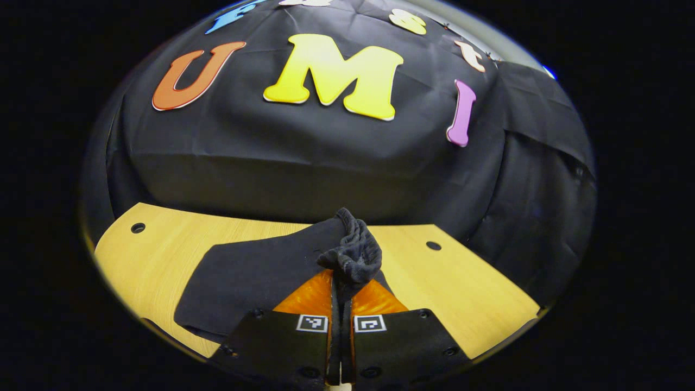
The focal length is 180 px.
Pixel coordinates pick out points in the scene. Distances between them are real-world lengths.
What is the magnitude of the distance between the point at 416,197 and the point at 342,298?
53.2 cm

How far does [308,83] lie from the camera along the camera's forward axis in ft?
1.06

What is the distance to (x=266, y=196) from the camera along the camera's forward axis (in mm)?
408

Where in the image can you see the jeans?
[255,277]

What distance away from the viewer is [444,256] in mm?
429

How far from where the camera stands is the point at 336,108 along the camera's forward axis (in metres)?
0.37

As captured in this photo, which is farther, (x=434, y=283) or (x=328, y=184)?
(x=328, y=184)

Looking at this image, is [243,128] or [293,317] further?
[243,128]

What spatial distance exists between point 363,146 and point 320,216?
0.25 m

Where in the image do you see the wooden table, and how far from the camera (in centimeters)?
(467, 288), 29.8 centimeters

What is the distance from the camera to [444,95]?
1.415 ft

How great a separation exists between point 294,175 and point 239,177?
0.14 meters

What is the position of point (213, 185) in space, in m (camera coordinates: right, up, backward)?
(-0.343, 0.039, -0.349)

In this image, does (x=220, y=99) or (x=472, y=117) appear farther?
(x=472, y=117)

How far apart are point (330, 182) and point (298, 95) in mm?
261

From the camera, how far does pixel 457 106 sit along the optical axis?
0.45 meters

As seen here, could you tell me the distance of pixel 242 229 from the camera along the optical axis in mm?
369

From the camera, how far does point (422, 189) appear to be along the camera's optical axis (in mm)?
552

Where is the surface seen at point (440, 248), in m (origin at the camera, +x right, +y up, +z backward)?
(0.295, -0.177, -0.468)
